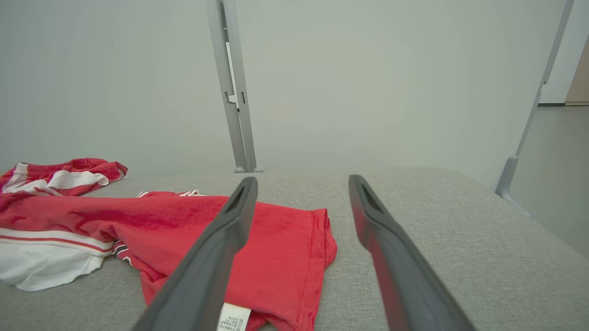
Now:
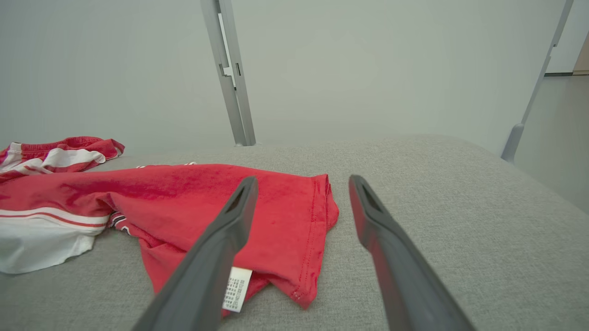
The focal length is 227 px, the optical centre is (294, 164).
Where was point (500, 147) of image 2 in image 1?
[495, 180]
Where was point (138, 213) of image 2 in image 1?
[141, 245]
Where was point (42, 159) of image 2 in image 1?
[47, 180]
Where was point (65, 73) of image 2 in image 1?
[74, 93]
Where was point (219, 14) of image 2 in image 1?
[226, 43]
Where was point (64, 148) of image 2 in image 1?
[69, 170]
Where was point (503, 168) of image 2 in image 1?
[496, 205]
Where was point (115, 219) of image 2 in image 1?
[118, 249]
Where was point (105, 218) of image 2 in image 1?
[107, 244]
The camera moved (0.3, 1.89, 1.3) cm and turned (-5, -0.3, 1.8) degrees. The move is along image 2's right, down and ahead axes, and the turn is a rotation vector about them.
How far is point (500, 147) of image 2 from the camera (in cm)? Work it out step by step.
Match in image 1: (495, 180)
Lens distortion: too large to triangulate
Depth ≈ 84.3 cm
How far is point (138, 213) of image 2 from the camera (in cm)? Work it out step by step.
Match in image 1: (141, 245)
Lens distortion: small
Without the rotation = (141, 245) rotated by (5, 0.3, -1.8) degrees = (149, 228)
Parallax in y = 228 − 213 = 15 px
Pixels from centre = 228 − 164 = 64 px
Depth = (focal length × move down − pixels from centre × move ahead) ÷ parallax = (227 × 1.89 − 64 × 1.3) ÷ 15 = (429.03 − 83.2) ÷ 15 = 345.83 ÷ 15 = 23.1 cm
